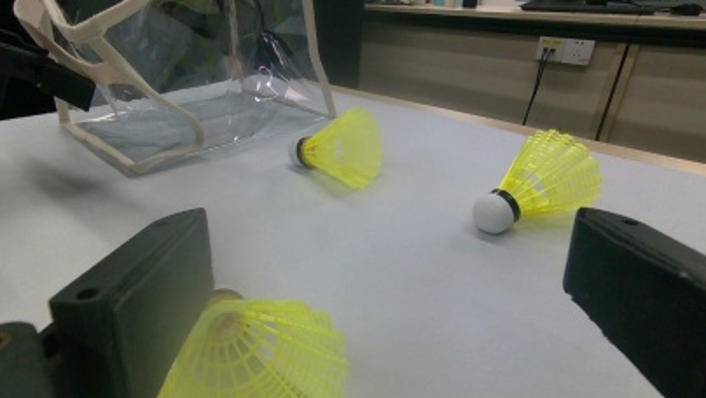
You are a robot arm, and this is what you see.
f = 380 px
For this image, determine the depth of the point at column 107, row 133. I need it in millimeters. Leave out the unit.

413

Tell me the distance from the camera to the point at column 55, row 189. I need it in millimeters. Leave out the unit.

310

Could you work out the distance between the point at column 55, row 189 and the point at column 371, row 107 in millimeters? Leave out the unit.

359

Going by depth from the camera, is the point at column 479, row 96 the nearer one relative to the point at column 446, row 123?

no

